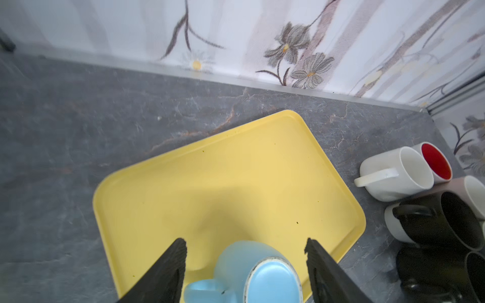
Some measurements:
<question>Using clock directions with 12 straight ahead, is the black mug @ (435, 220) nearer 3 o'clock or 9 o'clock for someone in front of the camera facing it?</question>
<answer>9 o'clock</answer>
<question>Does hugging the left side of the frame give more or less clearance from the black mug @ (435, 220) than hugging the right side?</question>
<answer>more</answer>
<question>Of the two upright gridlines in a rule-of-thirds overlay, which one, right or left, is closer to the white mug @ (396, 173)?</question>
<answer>right</answer>
